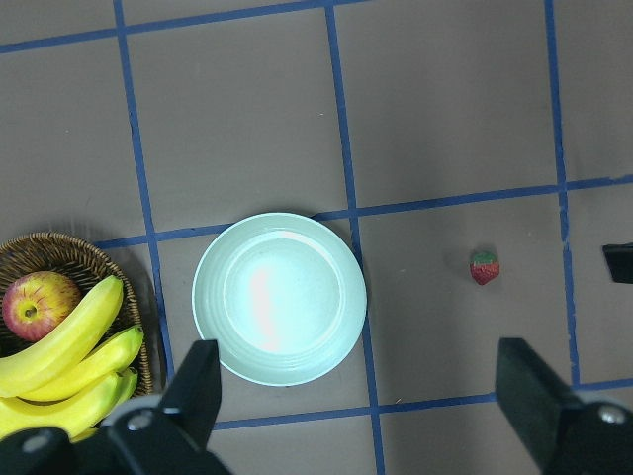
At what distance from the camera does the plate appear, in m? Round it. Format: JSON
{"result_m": 0.53}
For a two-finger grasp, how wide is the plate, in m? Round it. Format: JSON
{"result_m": 0.19}
